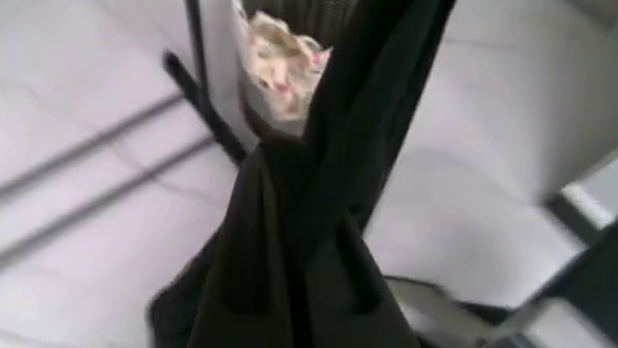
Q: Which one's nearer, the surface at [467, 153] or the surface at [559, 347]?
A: The surface at [559, 347]
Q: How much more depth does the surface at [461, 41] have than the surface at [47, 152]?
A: 28.2 centimeters
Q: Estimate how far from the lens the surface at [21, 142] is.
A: 106.9 centimeters
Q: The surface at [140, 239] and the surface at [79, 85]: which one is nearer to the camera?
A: The surface at [140, 239]
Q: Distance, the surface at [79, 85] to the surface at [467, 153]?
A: 94.1 centimeters
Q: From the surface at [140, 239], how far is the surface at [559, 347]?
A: 77.5 centimeters
